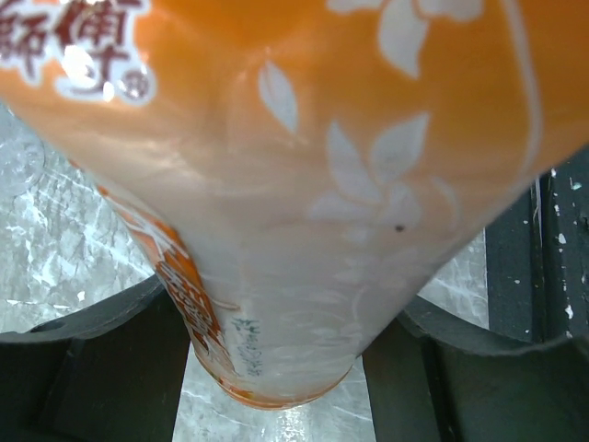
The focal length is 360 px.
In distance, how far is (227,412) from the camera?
0.20 m

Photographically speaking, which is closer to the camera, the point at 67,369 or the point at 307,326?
the point at 67,369

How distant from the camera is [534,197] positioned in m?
0.21

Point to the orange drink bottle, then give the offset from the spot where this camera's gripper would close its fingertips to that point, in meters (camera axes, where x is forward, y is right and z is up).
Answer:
[305, 183], offset (-0.099, 0.008, 0.023)

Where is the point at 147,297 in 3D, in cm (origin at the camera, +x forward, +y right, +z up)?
(9.8, -4.0, -2.0)

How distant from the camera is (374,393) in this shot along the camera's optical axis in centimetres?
11.3

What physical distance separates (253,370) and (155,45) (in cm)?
9.2

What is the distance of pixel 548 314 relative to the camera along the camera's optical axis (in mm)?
189

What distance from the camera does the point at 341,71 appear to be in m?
0.04

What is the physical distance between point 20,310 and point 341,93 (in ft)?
0.97

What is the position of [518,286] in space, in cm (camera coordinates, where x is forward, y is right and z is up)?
(19.6, 12.4, -3.5)

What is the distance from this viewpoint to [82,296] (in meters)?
0.24

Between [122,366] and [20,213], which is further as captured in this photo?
[20,213]

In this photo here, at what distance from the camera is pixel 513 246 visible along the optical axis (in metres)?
0.20

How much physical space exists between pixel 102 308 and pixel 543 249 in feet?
0.71

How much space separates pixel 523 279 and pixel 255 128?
20.5cm

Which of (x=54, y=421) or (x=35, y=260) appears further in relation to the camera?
(x=35, y=260)

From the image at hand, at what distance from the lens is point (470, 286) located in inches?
7.74
